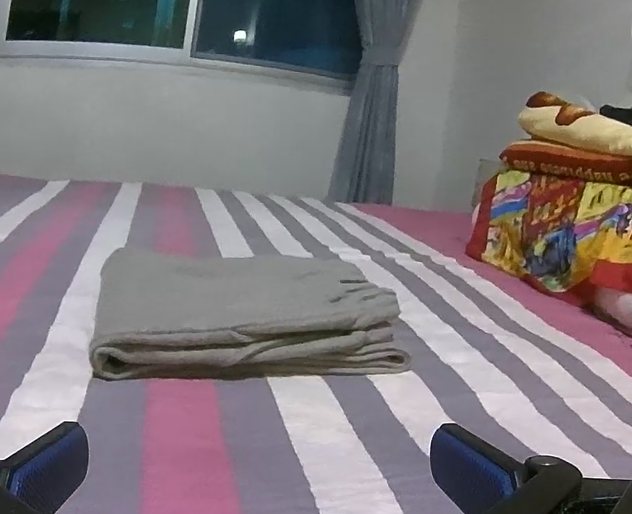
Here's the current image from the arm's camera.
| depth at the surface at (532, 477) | 9.1cm. |
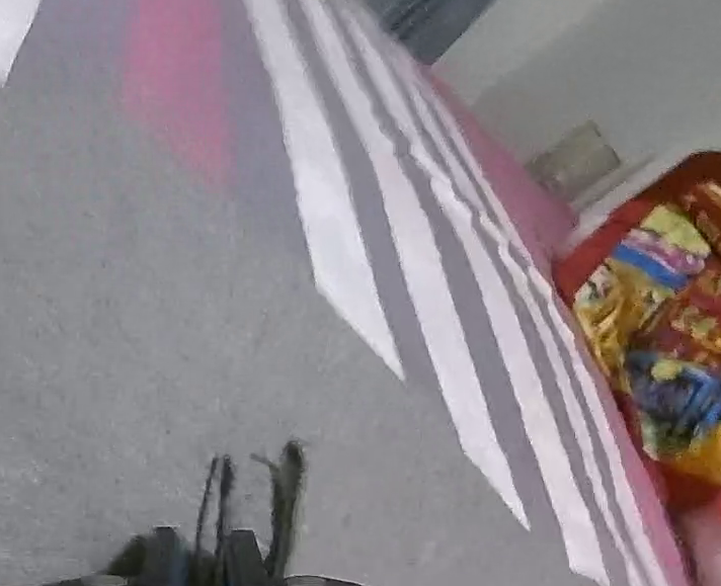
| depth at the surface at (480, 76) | 221.5cm. |
